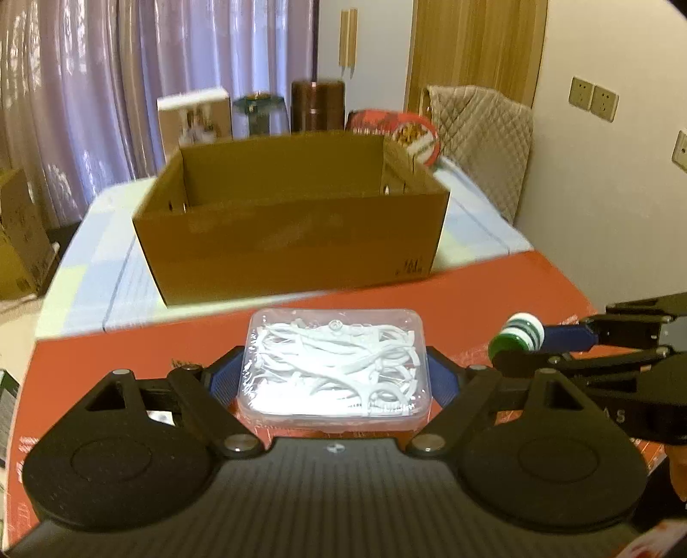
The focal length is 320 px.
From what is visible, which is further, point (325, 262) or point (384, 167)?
point (384, 167)

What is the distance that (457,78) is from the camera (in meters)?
0.681

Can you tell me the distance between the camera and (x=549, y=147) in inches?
31.12

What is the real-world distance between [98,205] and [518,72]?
1.160 meters

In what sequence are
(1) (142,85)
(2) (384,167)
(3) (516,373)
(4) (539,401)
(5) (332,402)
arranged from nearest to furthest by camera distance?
(4) (539,401), (5) (332,402), (3) (516,373), (2) (384,167), (1) (142,85)

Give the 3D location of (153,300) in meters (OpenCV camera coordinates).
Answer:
(-0.226, 0.034, 0.352)

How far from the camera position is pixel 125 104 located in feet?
3.387

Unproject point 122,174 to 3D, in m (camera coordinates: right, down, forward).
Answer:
(-1.033, -0.477, 1.247)

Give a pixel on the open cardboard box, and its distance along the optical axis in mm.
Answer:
(292,215), 299 mm

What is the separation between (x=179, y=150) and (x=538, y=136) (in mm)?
1013

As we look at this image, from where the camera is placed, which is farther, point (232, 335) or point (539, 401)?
point (232, 335)

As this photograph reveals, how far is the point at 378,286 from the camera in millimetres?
395

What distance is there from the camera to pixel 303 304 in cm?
36.6

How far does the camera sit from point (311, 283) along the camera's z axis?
36.8 centimetres

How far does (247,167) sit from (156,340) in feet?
0.947

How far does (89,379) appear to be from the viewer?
25.7 centimetres

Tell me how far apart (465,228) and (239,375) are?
47.2 centimetres

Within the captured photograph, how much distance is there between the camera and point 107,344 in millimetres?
296
